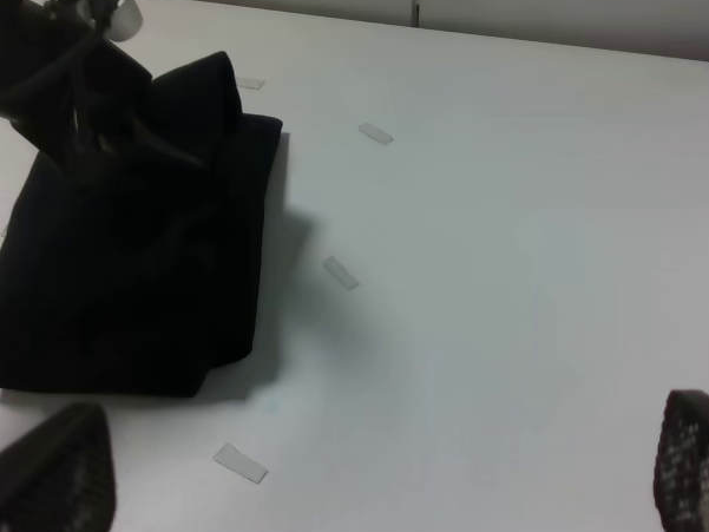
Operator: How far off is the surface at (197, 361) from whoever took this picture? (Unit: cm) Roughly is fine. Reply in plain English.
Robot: The surface at (197, 361) lies at roughly 40 cm from the camera.
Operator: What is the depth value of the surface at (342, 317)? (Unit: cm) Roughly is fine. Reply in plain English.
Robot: Along the camera's viewing axis, the surface at (342, 317) is 43 cm out.
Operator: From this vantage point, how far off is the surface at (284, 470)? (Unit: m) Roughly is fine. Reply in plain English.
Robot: Relative to the camera, the surface at (284, 470) sits at a depth of 0.36 m.
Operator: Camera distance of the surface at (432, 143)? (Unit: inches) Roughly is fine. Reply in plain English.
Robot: Along the camera's viewing axis, the surface at (432, 143) is 21 in out.
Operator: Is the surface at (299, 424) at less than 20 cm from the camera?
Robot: No.
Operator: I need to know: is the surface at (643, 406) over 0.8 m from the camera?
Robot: No.
